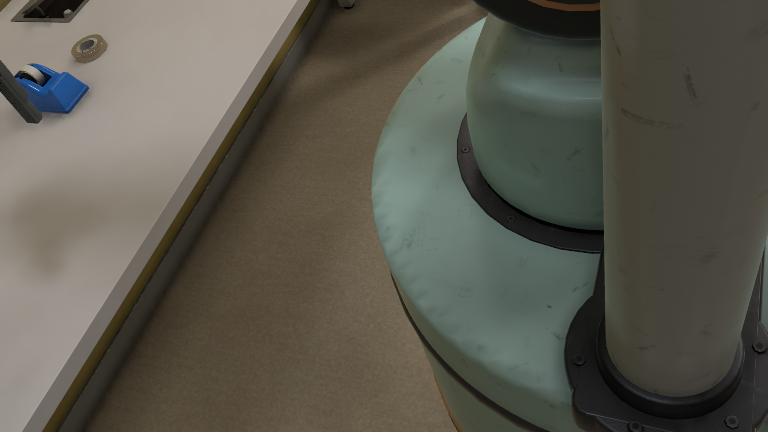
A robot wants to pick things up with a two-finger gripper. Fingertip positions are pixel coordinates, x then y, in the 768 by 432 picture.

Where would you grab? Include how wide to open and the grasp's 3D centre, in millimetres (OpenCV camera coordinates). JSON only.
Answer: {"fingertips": [[68, 63], [111, 38]], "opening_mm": 76, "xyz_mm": [-459, -258, 1109]}

